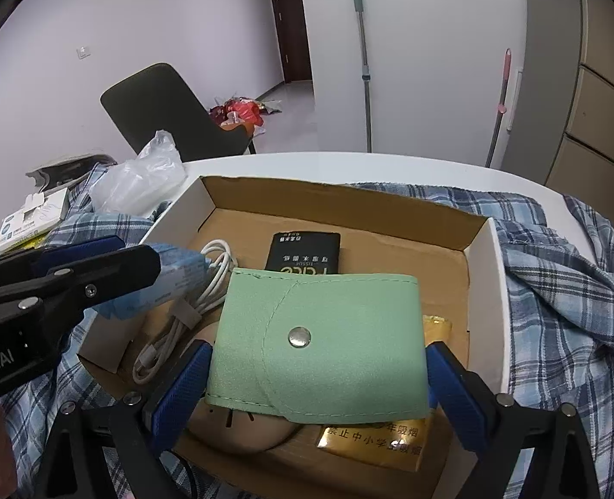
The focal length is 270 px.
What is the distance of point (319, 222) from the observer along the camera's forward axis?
21.2cm

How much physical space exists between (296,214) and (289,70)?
4008 mm

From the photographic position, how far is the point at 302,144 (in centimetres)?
194.2

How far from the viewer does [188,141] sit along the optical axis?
2.603ft

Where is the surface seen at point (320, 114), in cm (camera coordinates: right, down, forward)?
(6.3, -66.0, 117.0)

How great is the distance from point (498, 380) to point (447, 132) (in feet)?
4.066

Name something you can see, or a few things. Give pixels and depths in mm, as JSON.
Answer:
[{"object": "gold packet", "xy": [373, 445], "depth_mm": 92}, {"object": "black tissue pack", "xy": [304, 251], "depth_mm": 169}, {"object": "pale green snap pouch", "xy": [339, 317], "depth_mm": 111}]

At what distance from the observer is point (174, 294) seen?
0.133 m

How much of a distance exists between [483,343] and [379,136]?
48.22 inches

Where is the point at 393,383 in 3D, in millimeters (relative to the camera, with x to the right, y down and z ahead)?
(34, 53, 91)

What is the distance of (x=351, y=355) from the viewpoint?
10.0 cm

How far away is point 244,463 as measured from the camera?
0.327ft

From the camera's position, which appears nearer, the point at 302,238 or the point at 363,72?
the point at 302,238

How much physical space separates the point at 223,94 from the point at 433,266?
280.7cm

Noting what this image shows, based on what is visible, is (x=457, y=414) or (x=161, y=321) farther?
(x=161, y=321)

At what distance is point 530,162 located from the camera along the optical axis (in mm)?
706

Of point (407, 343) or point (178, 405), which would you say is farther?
point (407, 343)

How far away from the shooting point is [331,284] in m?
0.121
